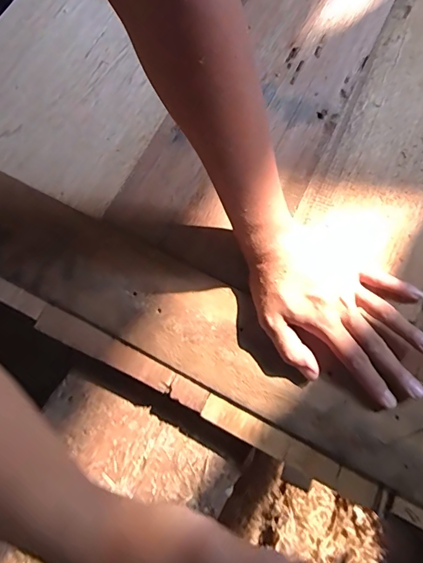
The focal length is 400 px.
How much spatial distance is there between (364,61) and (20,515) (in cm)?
53.1

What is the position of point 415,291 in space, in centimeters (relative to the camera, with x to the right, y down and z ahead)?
(20.9, 0.8, 39.5)

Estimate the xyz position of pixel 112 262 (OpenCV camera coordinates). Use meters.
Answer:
(-0.101, -0.025, 0.426)

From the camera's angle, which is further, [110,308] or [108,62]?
[108,62]

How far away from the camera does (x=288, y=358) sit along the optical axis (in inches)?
14.83

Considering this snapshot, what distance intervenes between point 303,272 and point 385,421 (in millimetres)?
153

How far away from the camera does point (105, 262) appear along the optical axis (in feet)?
1.401

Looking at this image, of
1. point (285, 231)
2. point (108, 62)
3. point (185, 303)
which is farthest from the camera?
point (108, 62)

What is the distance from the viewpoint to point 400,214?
41.1cm

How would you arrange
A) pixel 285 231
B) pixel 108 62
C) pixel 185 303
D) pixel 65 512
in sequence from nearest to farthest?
1. pixel 65 512
2. pixel 285 231
3. pixel 185 303
4. pixel 108 62

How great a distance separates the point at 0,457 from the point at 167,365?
0.169 metres

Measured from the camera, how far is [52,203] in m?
0.437

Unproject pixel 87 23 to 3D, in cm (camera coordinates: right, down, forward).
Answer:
(-16.5, -34.3, 48.4)

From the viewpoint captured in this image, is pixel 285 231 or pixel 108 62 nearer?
pixel 285 231

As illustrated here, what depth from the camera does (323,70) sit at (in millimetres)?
445

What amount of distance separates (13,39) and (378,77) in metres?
0.475

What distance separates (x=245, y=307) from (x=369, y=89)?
305 millimetres

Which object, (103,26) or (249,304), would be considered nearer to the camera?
(249,304)

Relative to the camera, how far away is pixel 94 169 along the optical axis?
45.8 centimetres

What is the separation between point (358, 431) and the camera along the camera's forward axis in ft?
1.261

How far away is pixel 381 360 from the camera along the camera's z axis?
1.218 feet

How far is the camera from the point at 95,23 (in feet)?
1.583

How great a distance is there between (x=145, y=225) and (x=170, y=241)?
0.116 feet
